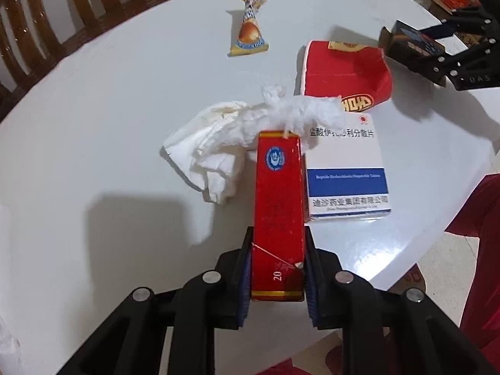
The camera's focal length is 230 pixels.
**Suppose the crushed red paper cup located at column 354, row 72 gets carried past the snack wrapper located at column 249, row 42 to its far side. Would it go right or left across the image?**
left

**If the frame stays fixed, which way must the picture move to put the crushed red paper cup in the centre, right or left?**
left

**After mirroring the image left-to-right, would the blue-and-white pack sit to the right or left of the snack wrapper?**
left

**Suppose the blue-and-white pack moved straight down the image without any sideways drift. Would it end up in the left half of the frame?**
no

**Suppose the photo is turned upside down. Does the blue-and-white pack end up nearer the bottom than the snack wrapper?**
no

